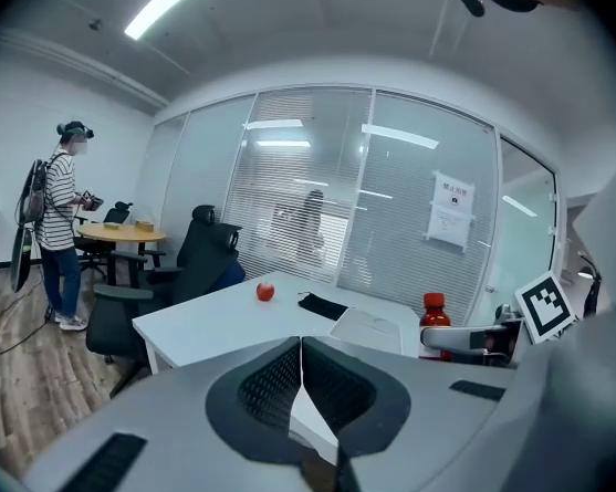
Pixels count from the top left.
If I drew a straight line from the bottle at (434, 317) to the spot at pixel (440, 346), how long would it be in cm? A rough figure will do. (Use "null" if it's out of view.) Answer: 4 cm
